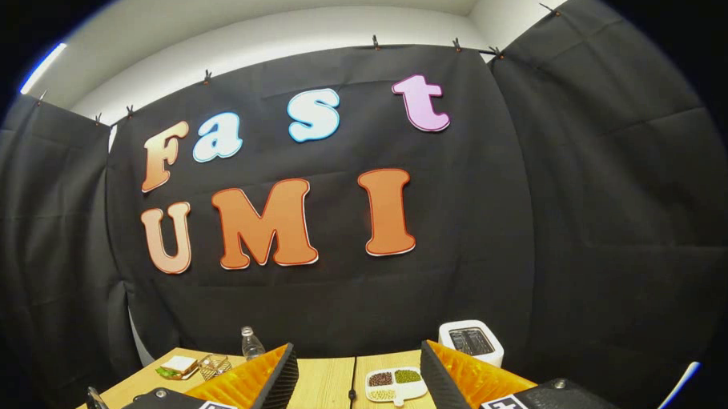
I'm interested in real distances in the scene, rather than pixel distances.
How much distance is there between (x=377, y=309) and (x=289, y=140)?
0.679 meters

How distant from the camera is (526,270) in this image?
0.743m

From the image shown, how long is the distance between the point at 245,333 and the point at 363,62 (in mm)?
1083

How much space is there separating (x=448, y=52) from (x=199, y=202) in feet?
3.890

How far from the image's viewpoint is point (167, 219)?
2.500 feet

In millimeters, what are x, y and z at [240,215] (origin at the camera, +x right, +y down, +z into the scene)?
(-400, 32, 766)

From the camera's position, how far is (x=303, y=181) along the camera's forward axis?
2.560 feet

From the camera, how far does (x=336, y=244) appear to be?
75.6 cm

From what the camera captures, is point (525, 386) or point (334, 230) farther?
point (334, 230)

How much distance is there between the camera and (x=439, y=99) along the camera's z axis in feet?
2.712

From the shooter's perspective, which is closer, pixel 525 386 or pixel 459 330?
pixel 525 386

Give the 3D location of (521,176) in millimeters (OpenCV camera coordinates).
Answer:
(559, -130, 786)

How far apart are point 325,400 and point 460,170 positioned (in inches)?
33.15

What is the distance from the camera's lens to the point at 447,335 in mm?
457

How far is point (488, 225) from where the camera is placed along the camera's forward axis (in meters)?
0.763

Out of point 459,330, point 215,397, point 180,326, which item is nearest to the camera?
point 215,397

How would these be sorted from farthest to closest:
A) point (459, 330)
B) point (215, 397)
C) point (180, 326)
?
point (180, 326) > point (459, 330) > point (215, 397)

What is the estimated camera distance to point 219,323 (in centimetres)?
71.6

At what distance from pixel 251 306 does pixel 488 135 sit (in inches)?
41.52

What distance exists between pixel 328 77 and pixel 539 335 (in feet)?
4.356

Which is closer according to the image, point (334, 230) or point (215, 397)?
point (215, 397)

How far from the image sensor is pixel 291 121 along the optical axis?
0.813m

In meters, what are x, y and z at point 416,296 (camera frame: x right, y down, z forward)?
(0.168, 0.320, 0.736)
